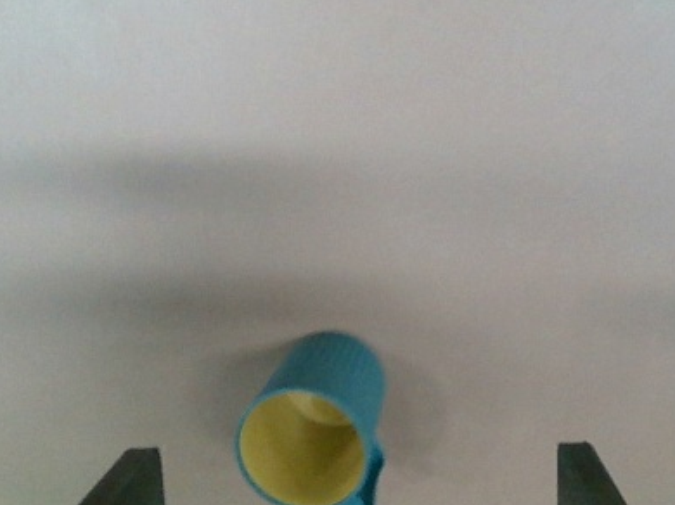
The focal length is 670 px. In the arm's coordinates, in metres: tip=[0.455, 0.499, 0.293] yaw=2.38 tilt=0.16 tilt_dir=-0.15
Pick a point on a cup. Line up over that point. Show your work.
Cup: pixel (310, 457)
Going straight down, the gripper lands at: (445, 210)
Gap right in the picture ≈ -0.084 m
Gap up in the picture ≈ -0.155 m
Picture right, in the arm's axes = (cos(yaw), sin(yaw)) = (cos(2.38), sin(2.38)) = (-0.724, 0.690)
Picture up, in the arm's axes = (-sin(yaw), cos(yaw)) = (-0.690, -0.724)
Move = gap right × picture right + gap up × picture up = -0.084 × (-0.724, 0.690) + (-0.155) × (-0.690, -0.724) = (0.168, 0.054) m
Target = tip + move = (0.455, 0.499) + (0.168, 0.054) = (0.623, 0.553) m
Length of the move = √(0.168² + 0.054²) = 0.176 m
Lined up before moving (within 0.02 m)? 0.176 ≥ 0.02, so no
